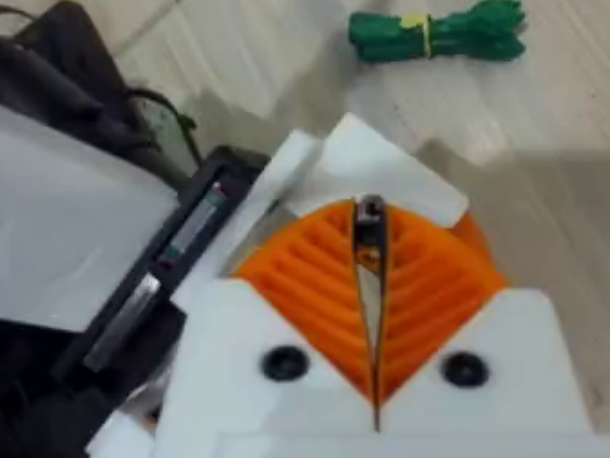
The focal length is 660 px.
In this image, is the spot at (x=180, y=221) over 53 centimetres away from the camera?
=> No
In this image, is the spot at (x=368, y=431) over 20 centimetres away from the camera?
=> No
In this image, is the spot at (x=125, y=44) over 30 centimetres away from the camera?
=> Yes
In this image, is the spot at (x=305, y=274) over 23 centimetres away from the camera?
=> No
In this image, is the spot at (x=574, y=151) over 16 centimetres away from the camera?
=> Yes
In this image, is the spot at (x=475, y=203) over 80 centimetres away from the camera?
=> No
